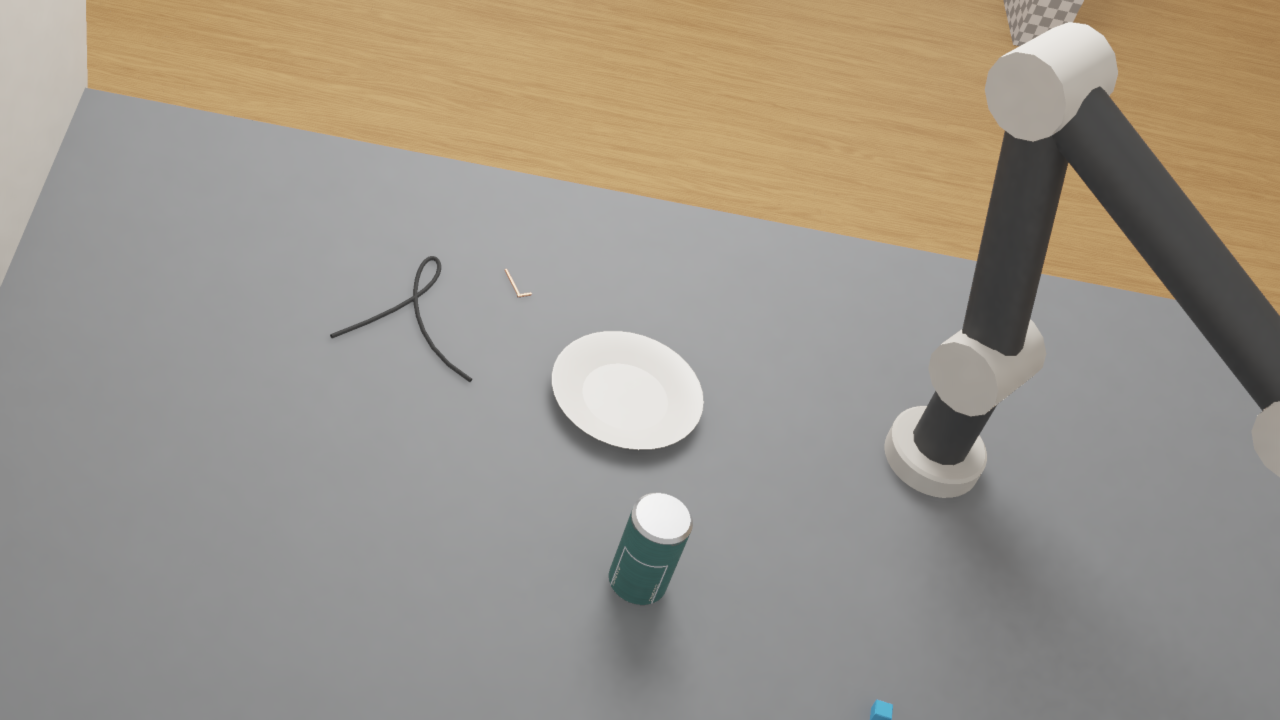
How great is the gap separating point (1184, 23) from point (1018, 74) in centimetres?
313.0

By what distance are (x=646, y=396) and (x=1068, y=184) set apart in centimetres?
218.3

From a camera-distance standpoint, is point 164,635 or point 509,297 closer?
point 164,635

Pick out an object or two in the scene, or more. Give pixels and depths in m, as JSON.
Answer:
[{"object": "can", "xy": [650, 548], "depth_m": 1.683}]

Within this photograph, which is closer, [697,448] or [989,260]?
[989,260]

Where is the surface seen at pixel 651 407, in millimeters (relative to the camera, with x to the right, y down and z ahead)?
(14, 57, 1954)

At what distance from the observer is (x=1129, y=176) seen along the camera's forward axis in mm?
1629

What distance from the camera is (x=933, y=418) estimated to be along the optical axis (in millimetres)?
1928

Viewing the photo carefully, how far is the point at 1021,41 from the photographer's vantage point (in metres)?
4.18

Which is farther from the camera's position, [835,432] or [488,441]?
[835,432]

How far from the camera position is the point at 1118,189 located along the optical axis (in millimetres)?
1636

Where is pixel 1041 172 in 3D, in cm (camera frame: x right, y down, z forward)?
(41.5, -19.4, 168.2)

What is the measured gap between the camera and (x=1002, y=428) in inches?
81.64

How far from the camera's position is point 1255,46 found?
447.7cm

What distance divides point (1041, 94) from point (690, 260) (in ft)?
2.12

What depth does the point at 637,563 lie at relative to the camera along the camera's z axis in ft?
5.60

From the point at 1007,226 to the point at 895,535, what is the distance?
0.40 meters

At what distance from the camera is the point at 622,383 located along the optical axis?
1.97 m
